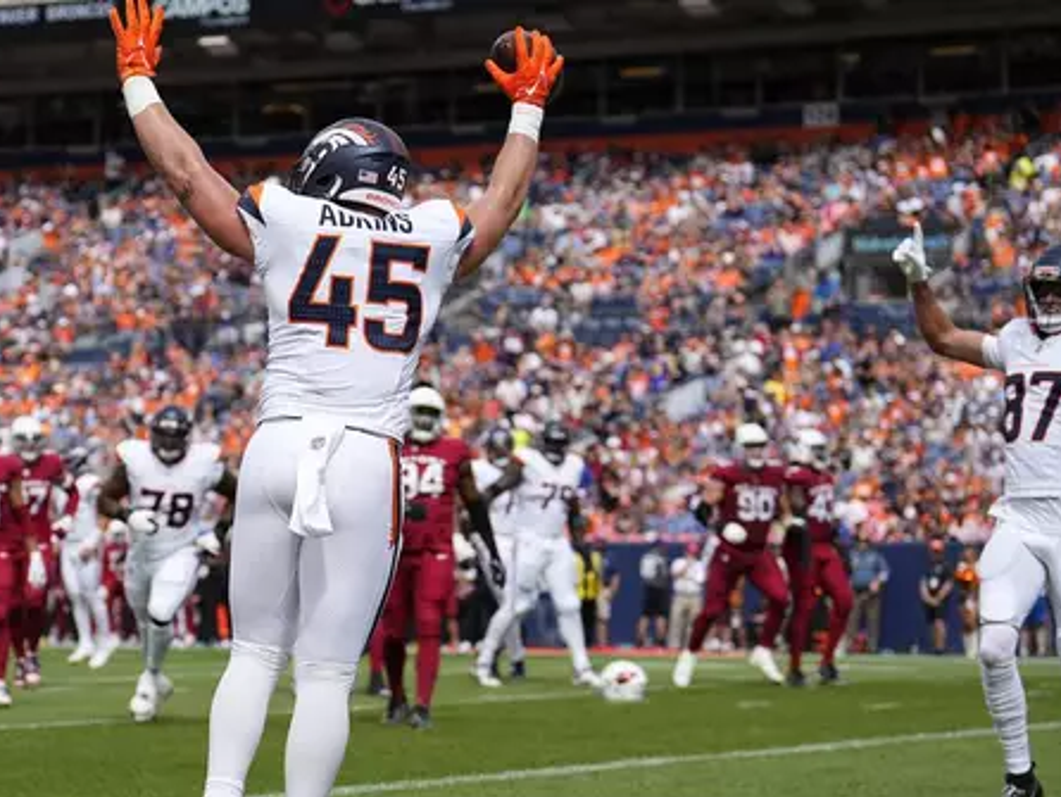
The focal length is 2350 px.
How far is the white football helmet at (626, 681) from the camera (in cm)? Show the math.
Edges: (599, 680), (648, 680)
Real size ≈ 34.5 cm
Size in the image = 648 − 599 = 49 px
Depth = focal length × real size / size in the image = 2350 × 34.5 / 49 = 1654.6 cm
